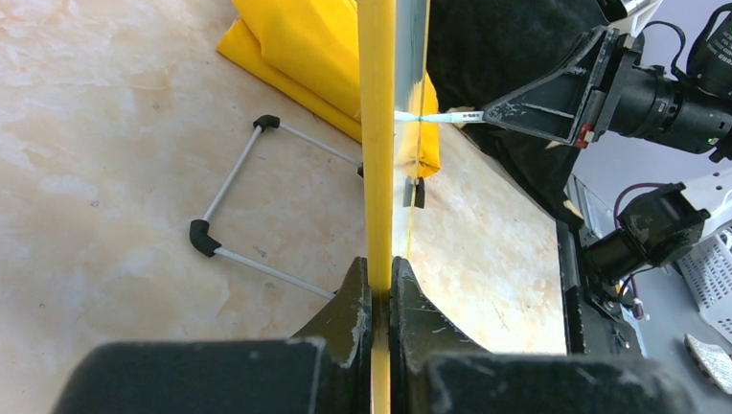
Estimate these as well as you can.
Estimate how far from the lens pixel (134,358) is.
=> 33 mm
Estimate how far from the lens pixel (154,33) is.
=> 362 mm
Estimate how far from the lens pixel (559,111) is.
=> 362 mm
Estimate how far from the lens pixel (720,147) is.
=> 374 mm
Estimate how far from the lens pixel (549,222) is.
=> 620 mm
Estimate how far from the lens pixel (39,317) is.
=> 193 mm
